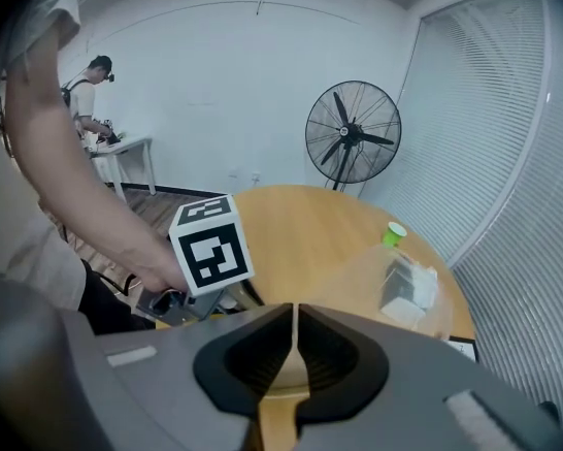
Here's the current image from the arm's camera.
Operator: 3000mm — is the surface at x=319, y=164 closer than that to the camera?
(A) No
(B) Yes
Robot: B
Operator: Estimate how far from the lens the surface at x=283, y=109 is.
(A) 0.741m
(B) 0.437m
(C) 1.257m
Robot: C
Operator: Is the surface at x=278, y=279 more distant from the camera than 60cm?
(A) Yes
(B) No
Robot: B
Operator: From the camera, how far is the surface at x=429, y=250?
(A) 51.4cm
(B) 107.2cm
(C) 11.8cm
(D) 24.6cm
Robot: A
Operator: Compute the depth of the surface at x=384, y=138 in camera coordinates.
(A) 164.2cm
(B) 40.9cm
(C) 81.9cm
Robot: C
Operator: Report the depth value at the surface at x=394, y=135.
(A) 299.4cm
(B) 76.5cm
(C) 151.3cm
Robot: B
